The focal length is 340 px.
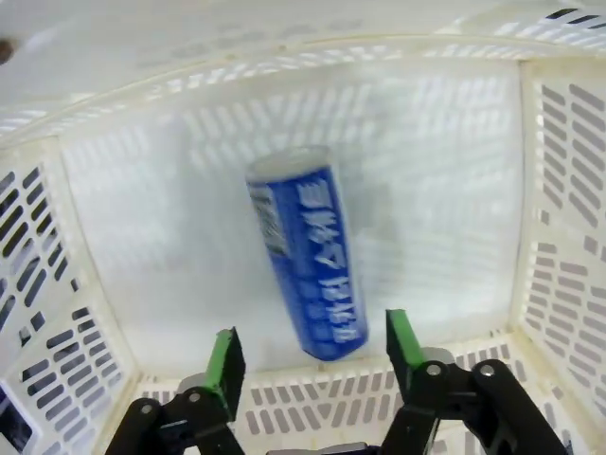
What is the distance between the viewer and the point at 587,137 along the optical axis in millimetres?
149

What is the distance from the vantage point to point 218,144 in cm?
21.9

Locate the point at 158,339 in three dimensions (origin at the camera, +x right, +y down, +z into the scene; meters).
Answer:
(-0.130, 0.095, 0.277)

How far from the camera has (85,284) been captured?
23.8 cm

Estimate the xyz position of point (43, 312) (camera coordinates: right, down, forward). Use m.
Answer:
(-0.181, 0.055, 0.184)

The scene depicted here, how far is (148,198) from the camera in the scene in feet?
0.760

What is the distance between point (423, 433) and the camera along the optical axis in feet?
0.260

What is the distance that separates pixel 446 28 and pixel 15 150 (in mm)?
256

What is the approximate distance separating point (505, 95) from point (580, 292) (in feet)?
0.486

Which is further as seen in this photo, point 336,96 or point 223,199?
point 223,199

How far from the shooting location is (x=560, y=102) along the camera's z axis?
0.546ft

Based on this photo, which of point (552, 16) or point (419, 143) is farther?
point (419, 143)

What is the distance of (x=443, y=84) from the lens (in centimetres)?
20.5

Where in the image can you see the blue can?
(309, 257)

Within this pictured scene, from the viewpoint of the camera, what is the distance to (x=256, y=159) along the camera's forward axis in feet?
0.733

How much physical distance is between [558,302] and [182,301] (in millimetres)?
292

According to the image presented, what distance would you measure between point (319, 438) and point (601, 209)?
23.9 centimetres

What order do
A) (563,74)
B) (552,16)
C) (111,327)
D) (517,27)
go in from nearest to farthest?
(552,16), (517,27), (563,74), (111,327)
